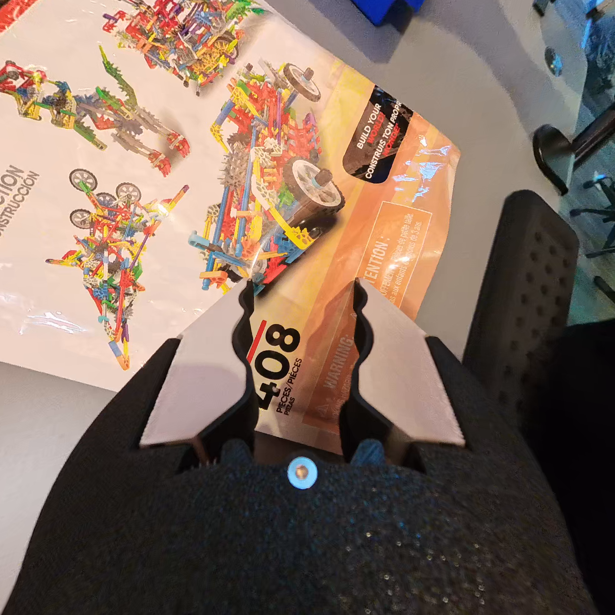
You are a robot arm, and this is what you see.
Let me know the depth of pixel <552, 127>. 290 mm
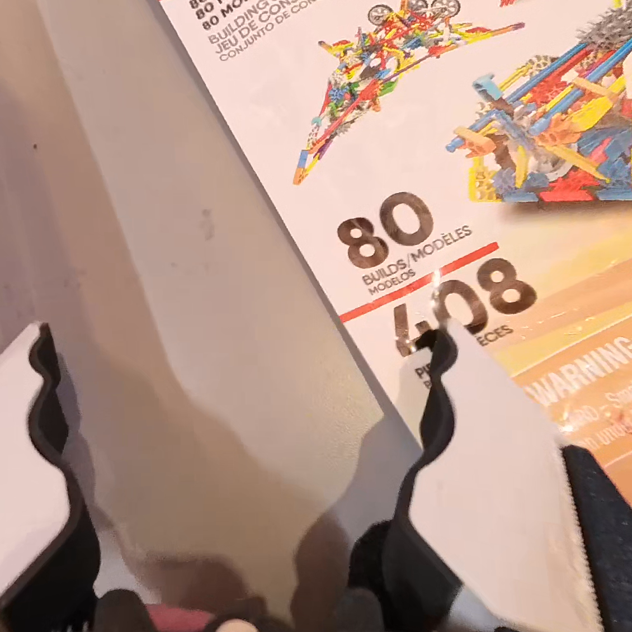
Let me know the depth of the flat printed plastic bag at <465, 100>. 183 mm
